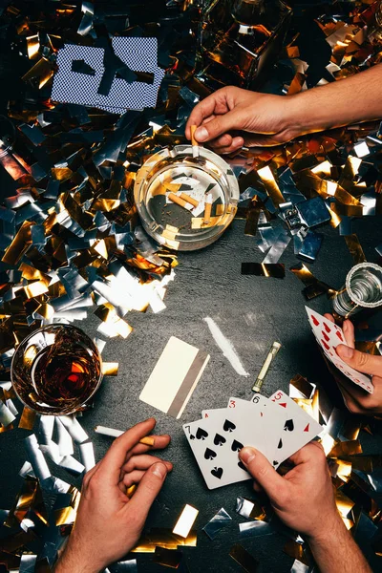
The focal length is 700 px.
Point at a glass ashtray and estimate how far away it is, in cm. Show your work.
Position in the image: (185, 197)
Opposite edges: (166, 148), (205, 245)
Size in pixels = √((205 − 166)² + (245 − 148)²) = 105 px
True size ≈ 12.3 cm
Distance = focal length × true size ÷ size in pixels = 700 × 12.3 ÷ 105 = 82.0 cm
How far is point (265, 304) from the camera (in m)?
0.806
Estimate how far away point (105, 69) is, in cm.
86.4
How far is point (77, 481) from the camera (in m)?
0.766
